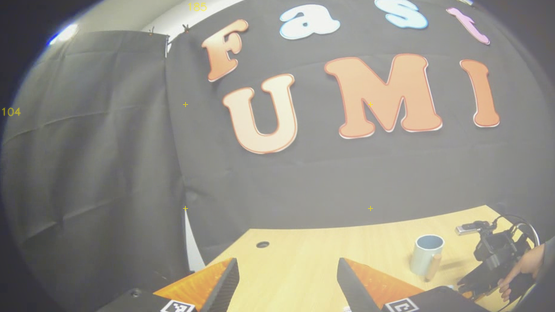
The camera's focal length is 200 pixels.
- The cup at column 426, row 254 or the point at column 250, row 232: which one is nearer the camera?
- the cup at column 426, row 254
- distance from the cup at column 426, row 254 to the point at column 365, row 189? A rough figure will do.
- 39 cm
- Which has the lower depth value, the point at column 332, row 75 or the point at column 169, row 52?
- the point at column 332, row 75
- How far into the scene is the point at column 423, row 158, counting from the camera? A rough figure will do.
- 58 cm
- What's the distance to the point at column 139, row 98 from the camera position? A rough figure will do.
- 72 cm
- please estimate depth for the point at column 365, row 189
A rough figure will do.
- 68 cm
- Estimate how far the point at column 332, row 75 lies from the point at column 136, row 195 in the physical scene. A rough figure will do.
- 96 cm
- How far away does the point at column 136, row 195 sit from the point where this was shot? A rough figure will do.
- 65 cm
